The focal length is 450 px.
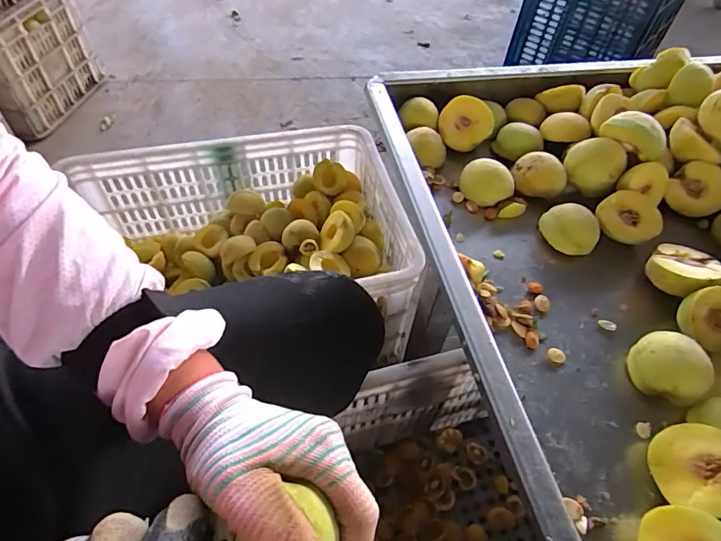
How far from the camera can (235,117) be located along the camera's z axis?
1289 mm

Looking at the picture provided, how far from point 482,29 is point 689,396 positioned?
5.417ft

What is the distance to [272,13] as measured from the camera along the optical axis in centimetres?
167.2

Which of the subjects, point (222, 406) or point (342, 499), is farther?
point (222, 406)

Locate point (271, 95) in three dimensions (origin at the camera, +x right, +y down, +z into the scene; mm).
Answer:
(-261, -515, 1319)

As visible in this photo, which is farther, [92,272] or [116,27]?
[116,27]

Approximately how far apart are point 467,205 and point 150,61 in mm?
1367

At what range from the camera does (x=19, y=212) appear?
25.2 cm

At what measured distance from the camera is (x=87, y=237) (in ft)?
0.899

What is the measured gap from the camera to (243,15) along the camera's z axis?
1.639 meters

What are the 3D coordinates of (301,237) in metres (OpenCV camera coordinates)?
(-0.096, -0.053, 0.730)

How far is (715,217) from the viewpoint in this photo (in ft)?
1.671

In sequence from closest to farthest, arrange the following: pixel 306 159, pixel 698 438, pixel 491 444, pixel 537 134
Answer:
pixel 698 438 → pixel 537 134 → pixel 491 444 → pixel 306 159

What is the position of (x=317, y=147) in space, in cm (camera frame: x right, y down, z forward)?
(-7.8, -22.6, 82.0)

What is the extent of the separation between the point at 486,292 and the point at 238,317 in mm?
233

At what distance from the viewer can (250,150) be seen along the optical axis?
78.4 centimetres

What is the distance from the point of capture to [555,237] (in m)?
0.477

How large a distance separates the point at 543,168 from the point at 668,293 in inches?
7.18

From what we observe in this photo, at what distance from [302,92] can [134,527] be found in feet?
4.367

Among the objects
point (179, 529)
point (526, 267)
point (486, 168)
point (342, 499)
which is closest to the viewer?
point (179, 529)

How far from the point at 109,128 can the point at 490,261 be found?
3.858 feet

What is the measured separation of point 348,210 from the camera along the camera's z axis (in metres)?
0.733

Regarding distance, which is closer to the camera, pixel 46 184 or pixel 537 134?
pixel 46 184
